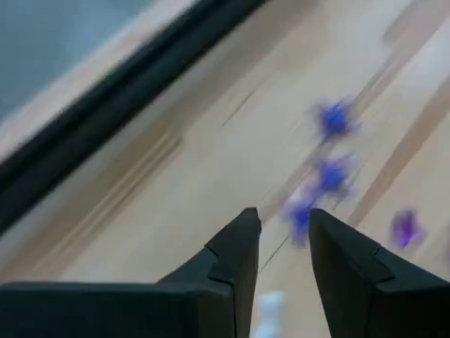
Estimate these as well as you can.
**How far is the purple spider @ (x=406, y=230) laterally from where the fingertips are?
(A) 0.08 metres left
(B) 0.08 metres right**
B

**What's the approach-axis offset to the purple spider @ (x=406, y=230) from the fingertips?
(A) 0.07 metres
(B) 0.15 metres
(C) 0.33 metres
(D) 0.03 metres**
A

**Which direction, up or down in its own view, must the hand go to point right at the purple spider @ (x=406, y=230)?
(A) up
(B) down**
B

